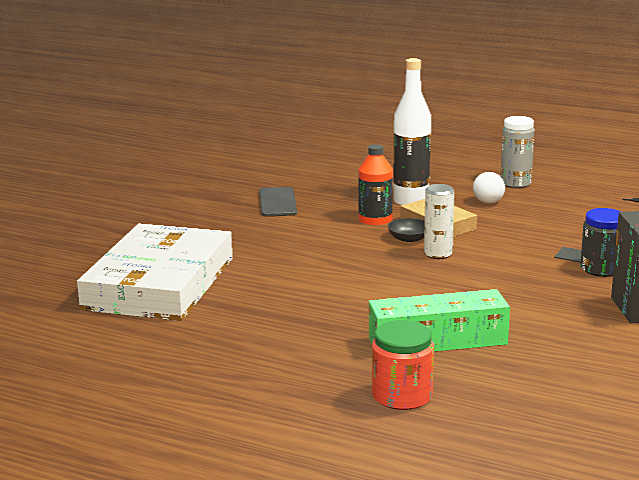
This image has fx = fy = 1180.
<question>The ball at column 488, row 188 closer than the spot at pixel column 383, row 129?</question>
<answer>Yes.</answer>
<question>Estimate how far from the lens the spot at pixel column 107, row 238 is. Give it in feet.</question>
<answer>~7.6 ft.</answer>
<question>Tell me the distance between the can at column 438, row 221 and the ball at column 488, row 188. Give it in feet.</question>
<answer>~1.0 ft.</answer>
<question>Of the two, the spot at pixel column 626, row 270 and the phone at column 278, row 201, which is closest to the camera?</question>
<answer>The spot at pixel column 626, row 270.</answer>
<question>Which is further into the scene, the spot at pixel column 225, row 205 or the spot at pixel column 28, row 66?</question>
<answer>The spot at pixel column 28, row 66.</answer>
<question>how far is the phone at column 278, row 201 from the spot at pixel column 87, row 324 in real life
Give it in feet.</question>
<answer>~2.1 ft.</answer>
